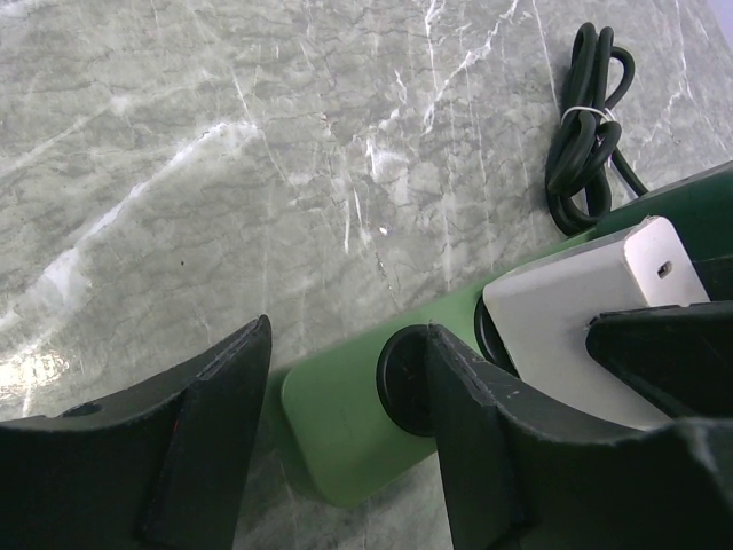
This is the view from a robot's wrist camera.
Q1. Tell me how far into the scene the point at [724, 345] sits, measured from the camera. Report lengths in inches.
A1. 3.8in

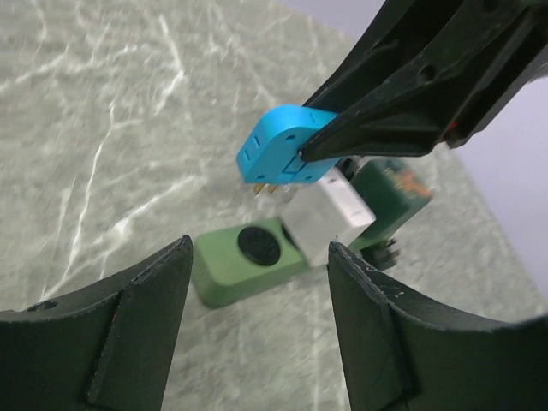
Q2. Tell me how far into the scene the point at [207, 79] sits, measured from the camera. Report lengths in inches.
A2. 14.9in

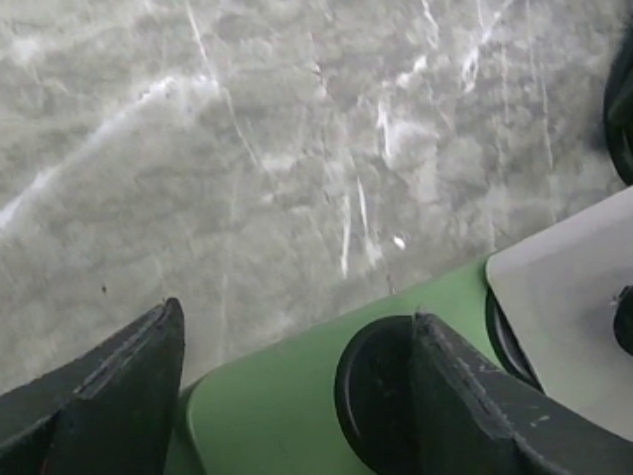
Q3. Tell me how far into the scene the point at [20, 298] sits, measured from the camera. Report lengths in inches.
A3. 5.9in

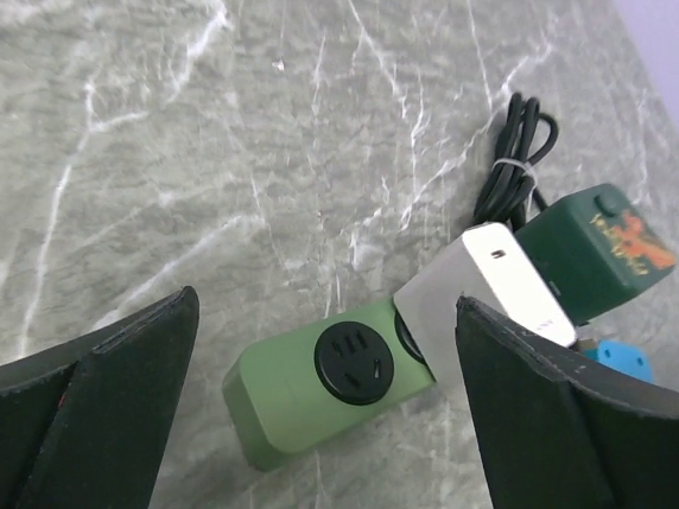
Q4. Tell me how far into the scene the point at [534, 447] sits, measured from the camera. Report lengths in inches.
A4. 3.5in

